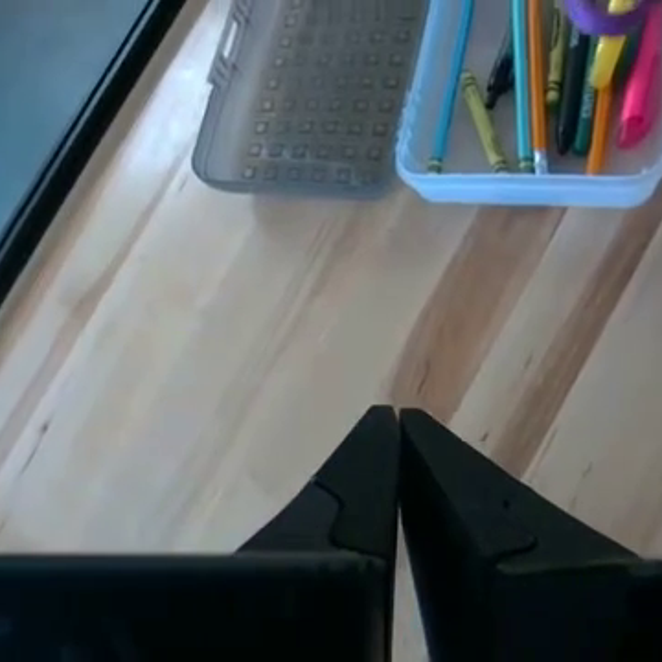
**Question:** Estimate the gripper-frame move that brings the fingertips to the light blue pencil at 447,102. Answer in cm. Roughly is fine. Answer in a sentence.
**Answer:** Go 5 cm to the right, 7 cm up and 27 cm forward.

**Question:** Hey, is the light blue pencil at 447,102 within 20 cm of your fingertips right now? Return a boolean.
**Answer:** False

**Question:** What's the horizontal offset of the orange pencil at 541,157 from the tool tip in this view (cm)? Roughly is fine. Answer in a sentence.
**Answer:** Laterally, the orange pencil at 541,157 lies away from the gripper tips by 9 cm to the right.

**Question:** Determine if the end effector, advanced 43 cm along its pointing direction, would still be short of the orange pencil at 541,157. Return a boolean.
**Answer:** False

